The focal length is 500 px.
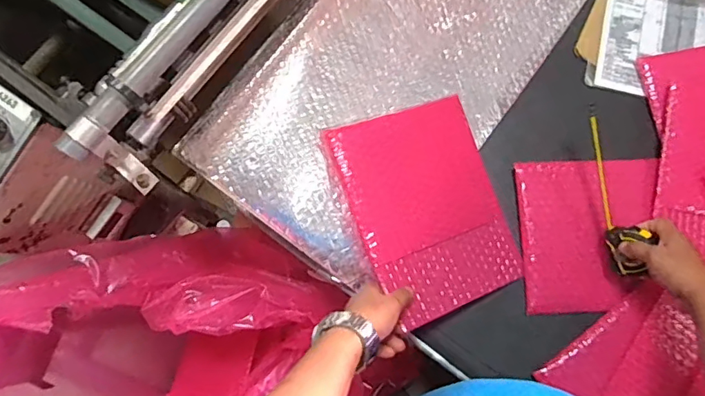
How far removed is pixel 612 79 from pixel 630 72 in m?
0.03

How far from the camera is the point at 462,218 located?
0.67 meters

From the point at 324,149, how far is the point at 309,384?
0.981 feet

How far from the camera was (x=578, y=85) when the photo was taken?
71.8 centimetres

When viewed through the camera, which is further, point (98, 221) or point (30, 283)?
point (98, 221)

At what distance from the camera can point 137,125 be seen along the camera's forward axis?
51.9 centimetres

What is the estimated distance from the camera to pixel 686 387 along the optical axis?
1.990 feet

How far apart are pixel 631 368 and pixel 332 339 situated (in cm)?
40.0

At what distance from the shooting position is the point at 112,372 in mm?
1256

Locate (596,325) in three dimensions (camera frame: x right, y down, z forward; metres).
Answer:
(0.317, 0.164, 0.641)

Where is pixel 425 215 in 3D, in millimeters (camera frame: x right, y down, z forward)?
(97, 23, 658)

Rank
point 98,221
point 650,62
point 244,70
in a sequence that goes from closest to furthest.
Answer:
point 244,70
point 650,62
point 98,221

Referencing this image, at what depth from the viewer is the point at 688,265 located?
53.2 centimetres

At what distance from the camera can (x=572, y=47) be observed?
0.73m

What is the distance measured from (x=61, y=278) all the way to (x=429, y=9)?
1.977 ft

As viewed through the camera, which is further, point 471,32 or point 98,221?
point 98,221

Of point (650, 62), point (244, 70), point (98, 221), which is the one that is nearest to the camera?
point (244, 70)

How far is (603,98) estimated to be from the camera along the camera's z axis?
2.302ft

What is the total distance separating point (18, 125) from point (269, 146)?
288 millimetres

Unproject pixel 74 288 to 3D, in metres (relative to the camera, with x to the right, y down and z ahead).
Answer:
(-0.360, 0.117, 0.670)

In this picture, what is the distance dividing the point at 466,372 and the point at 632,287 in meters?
0.24

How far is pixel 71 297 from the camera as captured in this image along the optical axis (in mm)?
669

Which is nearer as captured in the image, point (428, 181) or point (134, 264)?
point (428, 181)
